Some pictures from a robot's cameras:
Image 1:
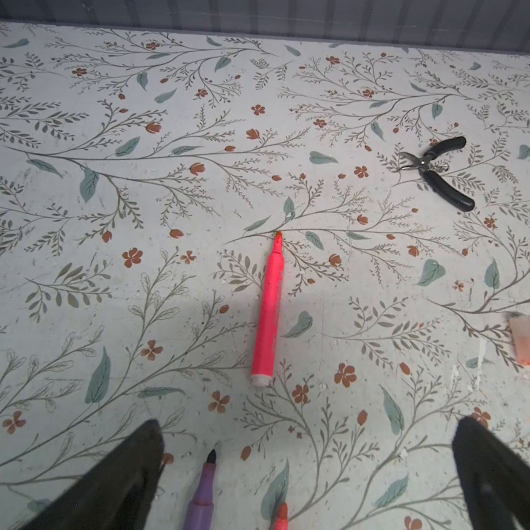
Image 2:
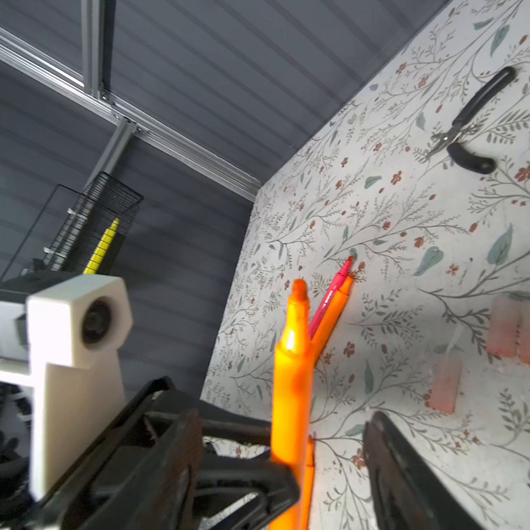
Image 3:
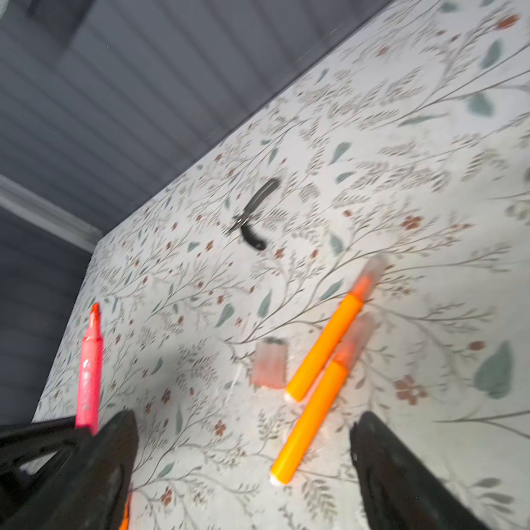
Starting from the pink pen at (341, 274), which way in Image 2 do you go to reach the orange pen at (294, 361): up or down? down
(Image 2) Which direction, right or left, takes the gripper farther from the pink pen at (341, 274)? left
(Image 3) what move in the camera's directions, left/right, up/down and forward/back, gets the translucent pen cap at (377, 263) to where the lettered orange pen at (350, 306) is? left: 23mm / down: 33mm / back: 3mm
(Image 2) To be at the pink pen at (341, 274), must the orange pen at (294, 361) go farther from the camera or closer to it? farther
